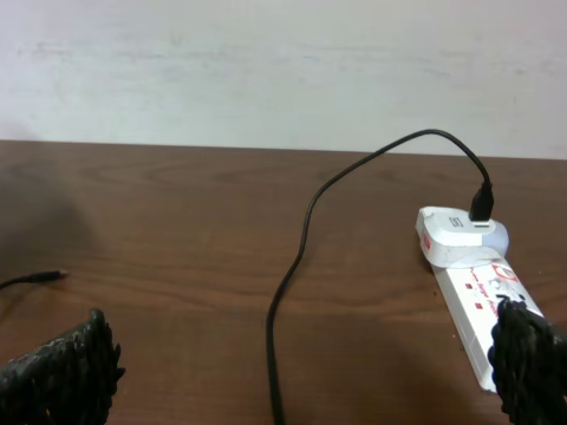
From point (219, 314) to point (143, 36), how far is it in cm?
43.3

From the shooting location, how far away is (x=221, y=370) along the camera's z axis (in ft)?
0.91

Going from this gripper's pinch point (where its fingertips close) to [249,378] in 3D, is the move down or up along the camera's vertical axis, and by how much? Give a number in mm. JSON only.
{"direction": "down", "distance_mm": 83}

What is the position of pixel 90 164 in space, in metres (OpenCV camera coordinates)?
(-0.285, -0.071, 0.573)

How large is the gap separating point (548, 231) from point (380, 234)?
195 mm

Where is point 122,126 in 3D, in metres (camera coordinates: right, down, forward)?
(-0.260, -0.138, 0.625)

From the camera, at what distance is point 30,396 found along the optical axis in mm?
67

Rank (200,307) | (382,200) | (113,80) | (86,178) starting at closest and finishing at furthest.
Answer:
(200,307) → (382,200) → (86,178) → (113,80)

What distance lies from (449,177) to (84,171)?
20.53 inches

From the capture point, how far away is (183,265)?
0.38 metres

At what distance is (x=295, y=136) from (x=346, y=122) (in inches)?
3.25

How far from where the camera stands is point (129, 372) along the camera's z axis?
277 mm

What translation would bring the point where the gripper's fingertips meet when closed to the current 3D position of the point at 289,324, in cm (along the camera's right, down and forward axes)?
(0.3, 5.7, 21.9)

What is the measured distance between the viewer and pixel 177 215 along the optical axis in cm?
45.5

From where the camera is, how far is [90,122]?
62.6 cm

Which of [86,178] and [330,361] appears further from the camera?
[86,178]

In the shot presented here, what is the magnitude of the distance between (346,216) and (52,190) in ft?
1.25

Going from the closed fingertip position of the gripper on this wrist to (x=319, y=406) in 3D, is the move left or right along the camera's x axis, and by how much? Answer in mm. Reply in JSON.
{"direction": "right", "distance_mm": 21}

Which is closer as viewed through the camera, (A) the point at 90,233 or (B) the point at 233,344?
(B) the point at 233,344

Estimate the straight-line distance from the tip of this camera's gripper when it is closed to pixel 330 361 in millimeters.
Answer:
205

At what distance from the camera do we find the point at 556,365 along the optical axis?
0.07m

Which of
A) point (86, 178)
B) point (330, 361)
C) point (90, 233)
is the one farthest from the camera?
point (86, 178)

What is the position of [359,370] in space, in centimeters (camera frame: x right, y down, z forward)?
(5.6, 11.5, 27.7)

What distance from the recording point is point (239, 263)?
0.38m

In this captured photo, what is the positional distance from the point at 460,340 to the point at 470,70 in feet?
1.35

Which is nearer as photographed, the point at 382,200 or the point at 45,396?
the point at 45,396

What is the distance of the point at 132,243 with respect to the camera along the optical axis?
407mm
